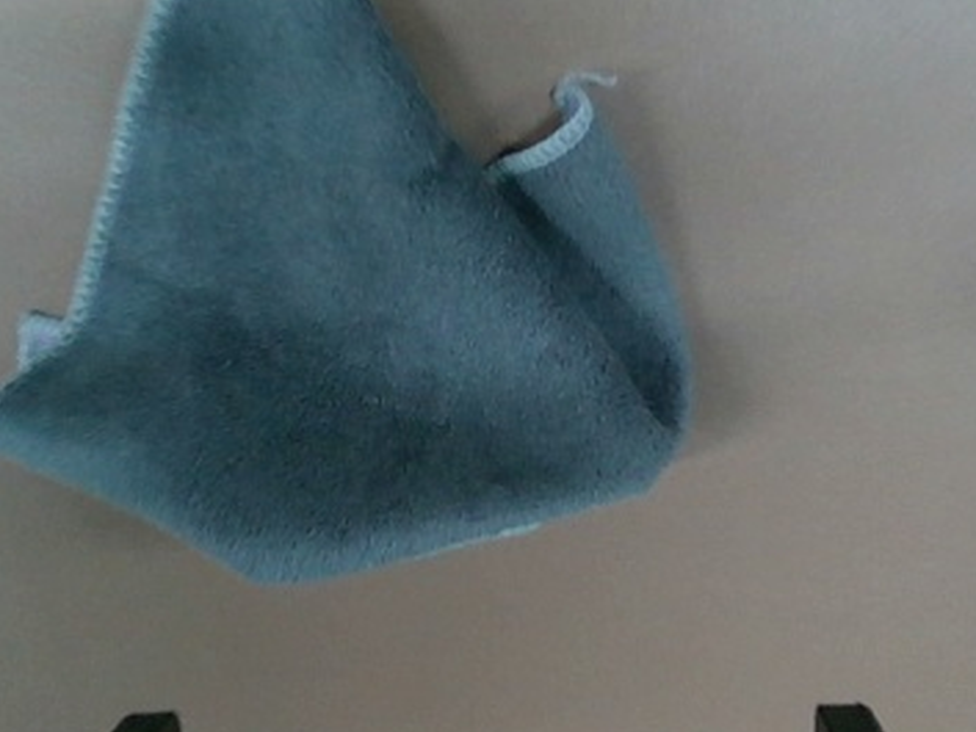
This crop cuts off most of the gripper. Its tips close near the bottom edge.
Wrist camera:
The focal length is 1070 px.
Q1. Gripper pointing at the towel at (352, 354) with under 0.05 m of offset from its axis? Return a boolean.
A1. False

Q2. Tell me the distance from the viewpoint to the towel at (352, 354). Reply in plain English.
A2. About 0.309 m.

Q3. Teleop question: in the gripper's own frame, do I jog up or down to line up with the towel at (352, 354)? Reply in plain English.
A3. It's up.

